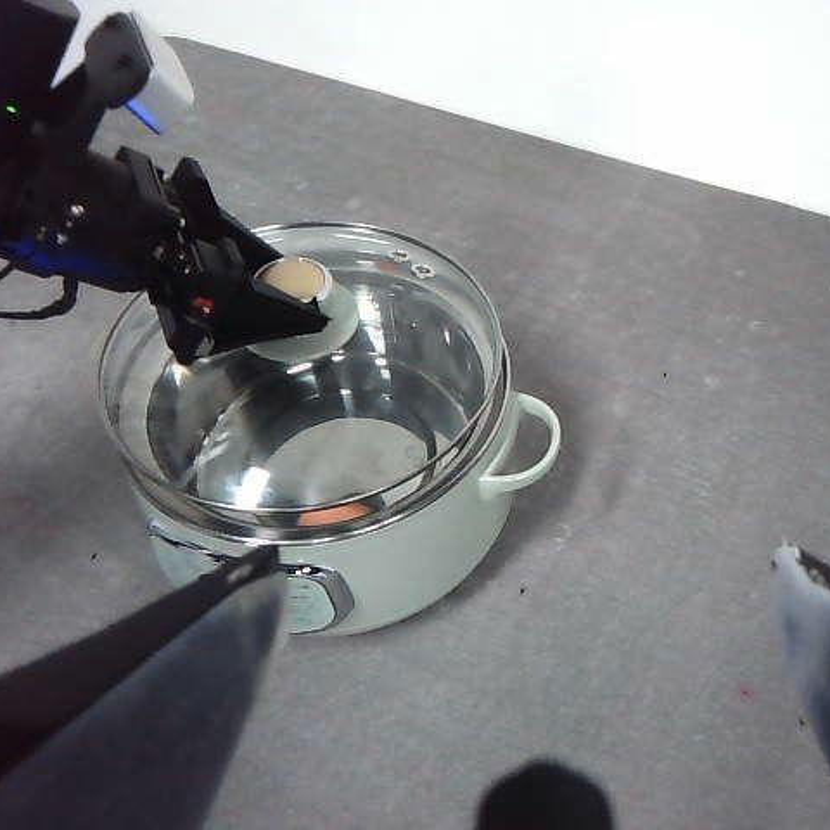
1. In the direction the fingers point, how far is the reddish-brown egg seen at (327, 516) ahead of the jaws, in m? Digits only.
0.247
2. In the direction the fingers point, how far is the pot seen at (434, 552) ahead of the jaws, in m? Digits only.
0.285
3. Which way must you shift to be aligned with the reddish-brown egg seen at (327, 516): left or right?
left
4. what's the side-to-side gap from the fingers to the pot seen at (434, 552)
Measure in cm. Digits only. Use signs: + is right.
-5.7
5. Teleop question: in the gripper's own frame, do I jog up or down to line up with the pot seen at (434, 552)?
down
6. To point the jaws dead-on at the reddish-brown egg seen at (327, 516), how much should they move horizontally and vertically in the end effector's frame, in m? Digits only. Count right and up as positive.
(-0.107, -0.127)
